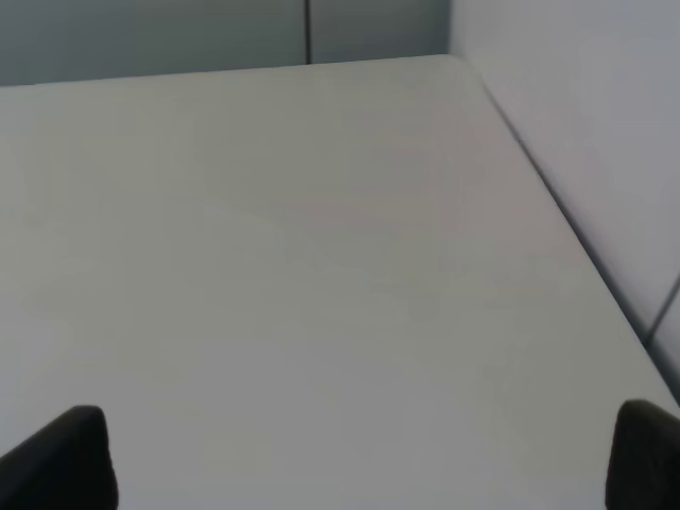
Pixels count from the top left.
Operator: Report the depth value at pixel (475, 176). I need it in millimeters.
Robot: 558
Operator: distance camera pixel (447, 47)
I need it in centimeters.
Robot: 75.9
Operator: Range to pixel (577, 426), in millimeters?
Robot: 403
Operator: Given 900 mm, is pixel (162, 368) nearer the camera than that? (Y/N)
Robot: Y
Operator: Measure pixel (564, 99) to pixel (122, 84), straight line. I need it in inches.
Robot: 16.1
